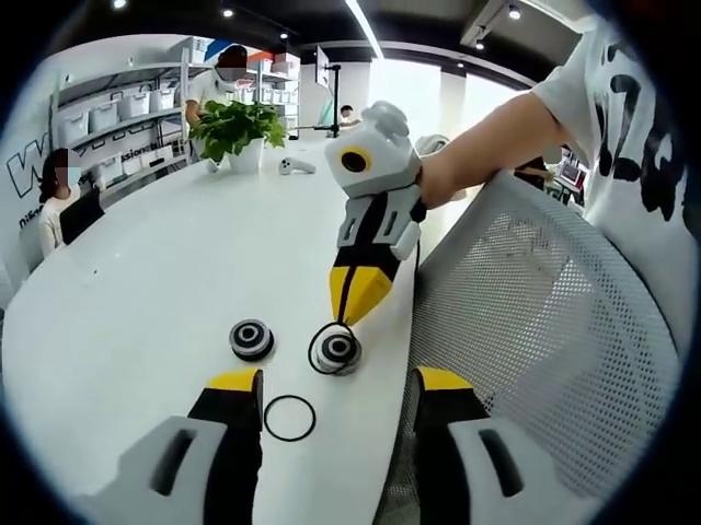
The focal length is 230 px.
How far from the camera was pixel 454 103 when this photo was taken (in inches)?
148.26

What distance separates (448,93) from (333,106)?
3.884 meters

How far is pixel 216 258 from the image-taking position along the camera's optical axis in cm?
32.6

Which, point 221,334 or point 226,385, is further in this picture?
point 221,334

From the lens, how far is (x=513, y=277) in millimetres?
182

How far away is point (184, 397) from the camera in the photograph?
0.152 m

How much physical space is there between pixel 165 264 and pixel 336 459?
1.236 feet

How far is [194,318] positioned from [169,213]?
427 mm

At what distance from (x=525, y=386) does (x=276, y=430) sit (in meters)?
0.196

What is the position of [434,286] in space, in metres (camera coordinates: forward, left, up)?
(0.299, -0.118, -0.027)

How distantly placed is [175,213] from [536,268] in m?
0.698

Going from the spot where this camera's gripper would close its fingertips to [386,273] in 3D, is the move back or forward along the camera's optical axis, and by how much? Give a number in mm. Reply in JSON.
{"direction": "forward", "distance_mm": 58}

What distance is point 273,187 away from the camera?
0.606m

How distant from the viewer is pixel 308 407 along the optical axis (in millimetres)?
169

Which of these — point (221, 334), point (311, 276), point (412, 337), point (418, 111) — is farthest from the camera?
point (418, 111)

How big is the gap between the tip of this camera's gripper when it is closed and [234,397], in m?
0.064

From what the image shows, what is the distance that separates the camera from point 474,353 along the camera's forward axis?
179 mm

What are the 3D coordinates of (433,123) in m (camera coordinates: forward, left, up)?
(4.149, -1.892, 3.157)

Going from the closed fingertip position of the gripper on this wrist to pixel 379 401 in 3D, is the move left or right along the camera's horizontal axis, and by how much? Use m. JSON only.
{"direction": "right", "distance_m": 0.025}

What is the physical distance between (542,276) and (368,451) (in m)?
0.208

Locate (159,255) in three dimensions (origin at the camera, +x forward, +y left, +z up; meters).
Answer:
(0.324, 0.345, 0.020)

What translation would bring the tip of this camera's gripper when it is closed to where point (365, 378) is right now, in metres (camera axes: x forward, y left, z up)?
(0.080, -0.013, -0.045)

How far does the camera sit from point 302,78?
3.907 m

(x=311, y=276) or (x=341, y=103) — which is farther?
(x=341, y=103)

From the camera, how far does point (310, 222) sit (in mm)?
434

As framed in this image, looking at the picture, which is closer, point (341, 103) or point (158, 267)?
point (158, 267)

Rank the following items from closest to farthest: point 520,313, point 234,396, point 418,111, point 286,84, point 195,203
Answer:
point 234,396, point 520,313, point 195,203, point 286,84, point 418,111
